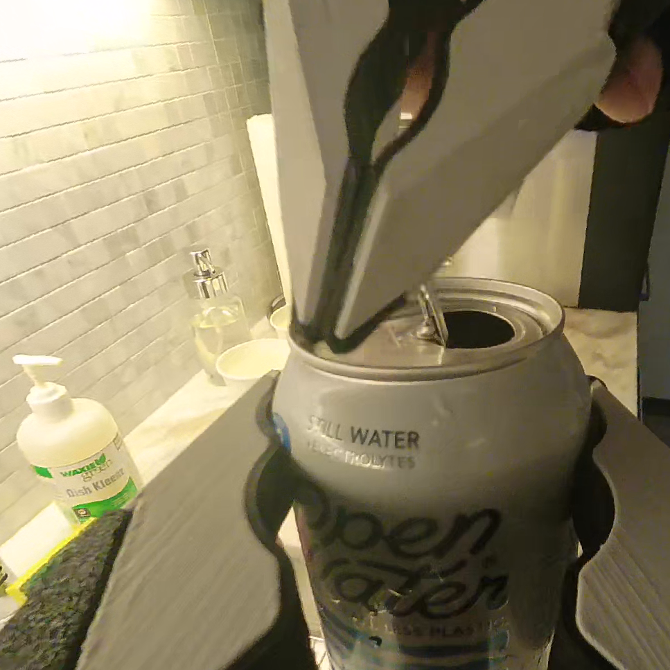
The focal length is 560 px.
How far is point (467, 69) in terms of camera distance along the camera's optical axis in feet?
0.300

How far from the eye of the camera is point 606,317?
858mm

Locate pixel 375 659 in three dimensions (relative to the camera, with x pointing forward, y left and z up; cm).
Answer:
(10.6, -0.9, -6.8)

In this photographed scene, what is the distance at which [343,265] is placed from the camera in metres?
0.095

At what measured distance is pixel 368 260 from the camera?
9.2 centimetres

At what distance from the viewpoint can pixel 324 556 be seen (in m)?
0.105

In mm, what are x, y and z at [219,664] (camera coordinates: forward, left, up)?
(64, 13, -40)

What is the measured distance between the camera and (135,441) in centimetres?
74.5

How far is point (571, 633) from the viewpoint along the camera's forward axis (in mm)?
62

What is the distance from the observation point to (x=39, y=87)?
0.662 m

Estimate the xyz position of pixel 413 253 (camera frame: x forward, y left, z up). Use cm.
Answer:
(9.3, -1.4, 1.2)

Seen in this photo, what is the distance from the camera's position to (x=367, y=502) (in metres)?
0.092
